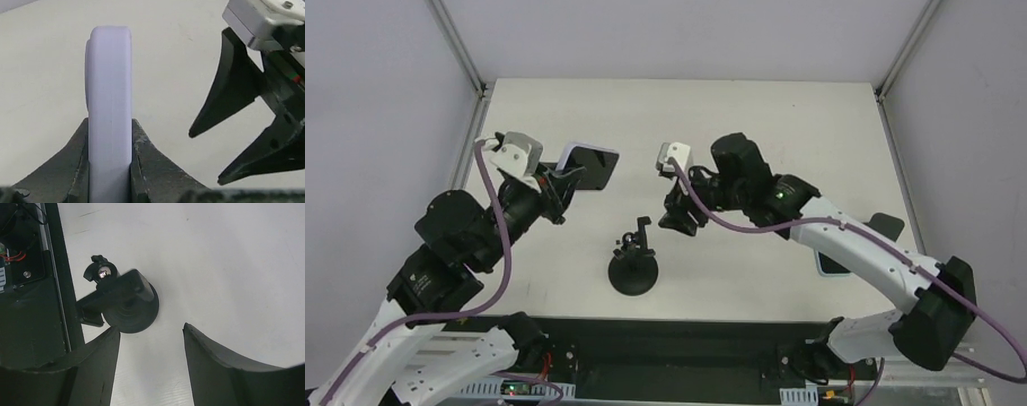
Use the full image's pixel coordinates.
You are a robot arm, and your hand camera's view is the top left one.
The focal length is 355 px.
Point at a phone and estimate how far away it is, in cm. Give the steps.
Pixel: (110, 69)
Edges: (89, 149), (131, 149)
Span in the image = 131 - 89 = 42 px
Actual span: about 1.2 cm
Depth = focal length * actual span / span in the image = 355 * 1.2 / 42 = 10.1 cm
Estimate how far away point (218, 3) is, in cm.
82.7
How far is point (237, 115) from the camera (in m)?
0.624
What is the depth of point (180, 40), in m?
0.740
